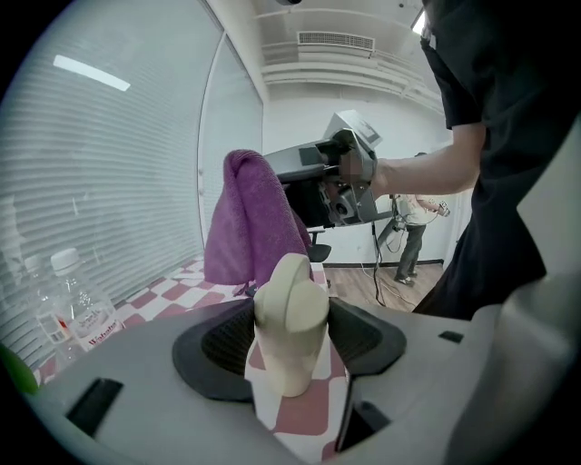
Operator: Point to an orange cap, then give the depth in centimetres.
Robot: I don't see the orange cap anywhere in the frame.
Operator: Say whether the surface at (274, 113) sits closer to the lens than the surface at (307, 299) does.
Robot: no
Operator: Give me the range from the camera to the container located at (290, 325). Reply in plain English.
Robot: Looks like 8.9 cm.
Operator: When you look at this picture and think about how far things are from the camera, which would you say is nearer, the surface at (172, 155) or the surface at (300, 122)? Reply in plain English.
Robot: The surface at (172, 155), it seems.
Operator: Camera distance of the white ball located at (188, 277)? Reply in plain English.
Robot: I don't see the white ball anywhere in the frame.
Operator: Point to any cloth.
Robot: (247, 221)
